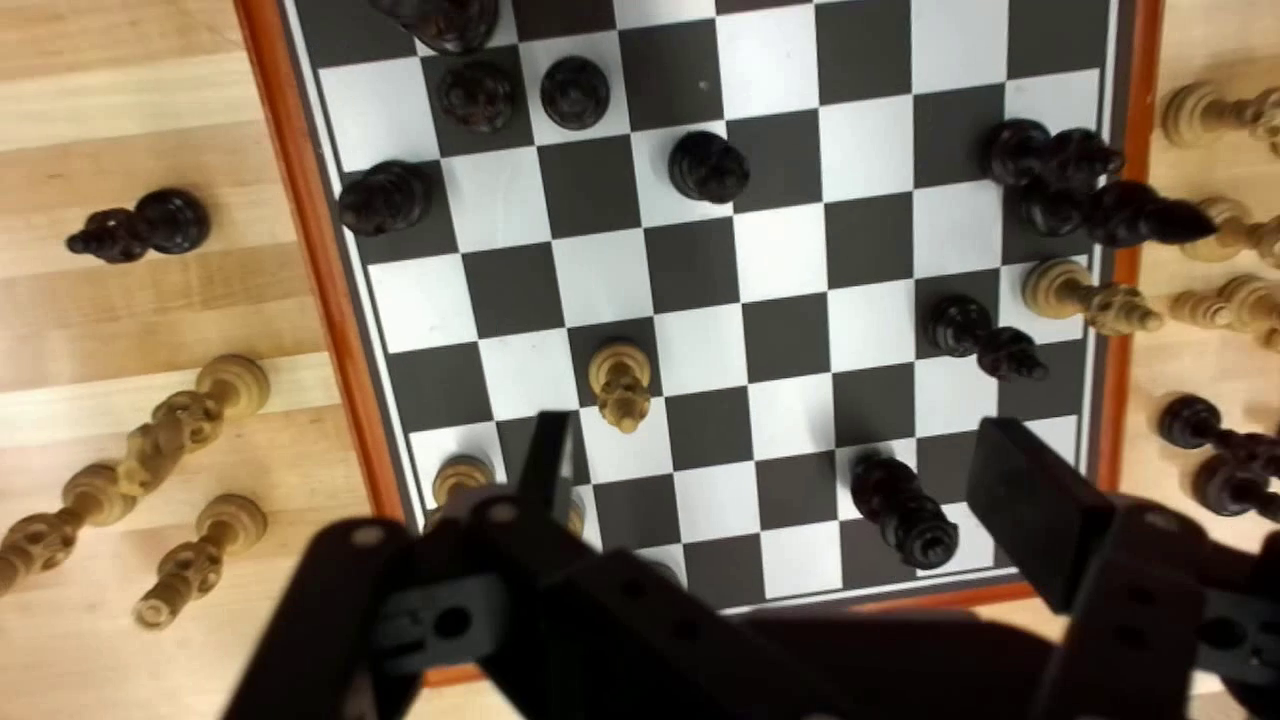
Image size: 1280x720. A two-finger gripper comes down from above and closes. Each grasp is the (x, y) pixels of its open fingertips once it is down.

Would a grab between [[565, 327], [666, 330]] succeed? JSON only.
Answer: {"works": false, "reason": "misses"}

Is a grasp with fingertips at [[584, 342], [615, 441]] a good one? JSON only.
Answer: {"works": true}

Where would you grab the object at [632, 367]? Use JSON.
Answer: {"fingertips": [[572, 384], [669, 375]]}

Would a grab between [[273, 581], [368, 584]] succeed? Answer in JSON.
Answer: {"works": false, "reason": "misses"}

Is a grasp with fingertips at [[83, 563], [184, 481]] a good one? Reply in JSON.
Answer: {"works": false, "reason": "misses"}

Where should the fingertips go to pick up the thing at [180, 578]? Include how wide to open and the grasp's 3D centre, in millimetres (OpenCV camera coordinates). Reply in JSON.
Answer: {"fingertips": [[145, 543], [237, 598]], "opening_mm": 45, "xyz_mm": [-202, 94, 328]}

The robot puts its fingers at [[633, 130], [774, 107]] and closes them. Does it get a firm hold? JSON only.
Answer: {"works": false, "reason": "slips"}

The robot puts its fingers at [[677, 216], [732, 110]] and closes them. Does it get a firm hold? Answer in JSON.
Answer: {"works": true}

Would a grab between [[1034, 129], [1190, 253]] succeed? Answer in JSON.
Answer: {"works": true}

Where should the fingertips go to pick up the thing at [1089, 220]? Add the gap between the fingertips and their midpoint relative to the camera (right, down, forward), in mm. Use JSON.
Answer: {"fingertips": [[1071, 111], [1160, 272]], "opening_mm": 74, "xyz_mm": [173, -61, 268]}

